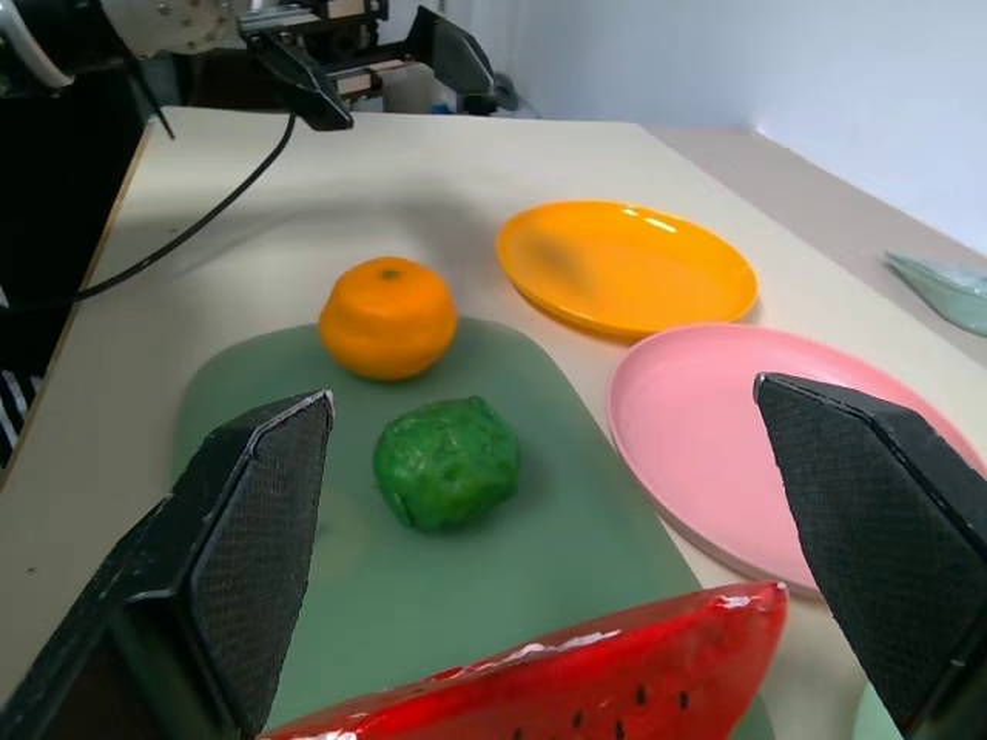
**The location of the green ball seen at column 448, row 458: how do I move the round orange seen at column 389, row 319 there, using the camera's left/right, up/down and forward/back? I need it in metres. A rough figure will do.**
right: 0.03 m / down: 0.06 m / back: 0.06 m

**Quick one: the round orange seen at column 389, row 319 narrower than 0.046 m? Yes or no?**
no

**Considering the gripper fingers open to 0.025 m, is the green ball seen at column 448, row 458 narrow enough to fit between them? Yes or no?**
no

